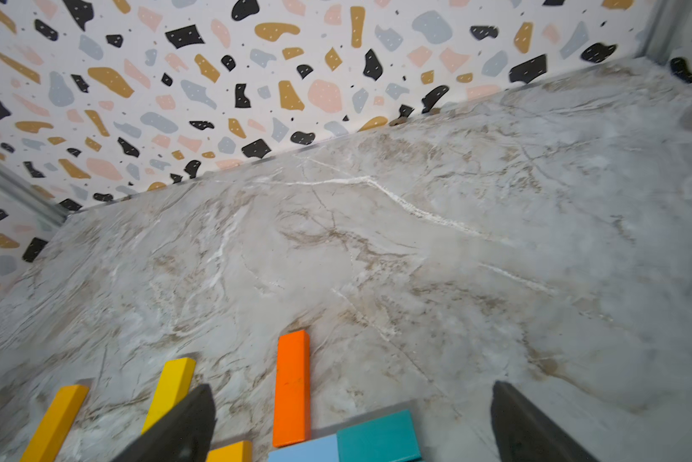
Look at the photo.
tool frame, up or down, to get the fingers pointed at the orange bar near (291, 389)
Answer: down
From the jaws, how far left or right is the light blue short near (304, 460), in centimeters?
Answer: left by 4.0 centimeters
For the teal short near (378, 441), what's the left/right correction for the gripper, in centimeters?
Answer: right by 1.7 centimeters
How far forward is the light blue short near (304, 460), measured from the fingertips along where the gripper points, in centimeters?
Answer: about 6.2 centimeters
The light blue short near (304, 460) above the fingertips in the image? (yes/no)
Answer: no
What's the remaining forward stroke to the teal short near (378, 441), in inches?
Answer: about 2.6 inches
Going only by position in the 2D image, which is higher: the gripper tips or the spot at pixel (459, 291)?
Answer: the spot at pixel (459, 291)
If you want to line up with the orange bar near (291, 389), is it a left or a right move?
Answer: left
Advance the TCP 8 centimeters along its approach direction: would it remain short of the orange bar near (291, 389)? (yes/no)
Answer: yes
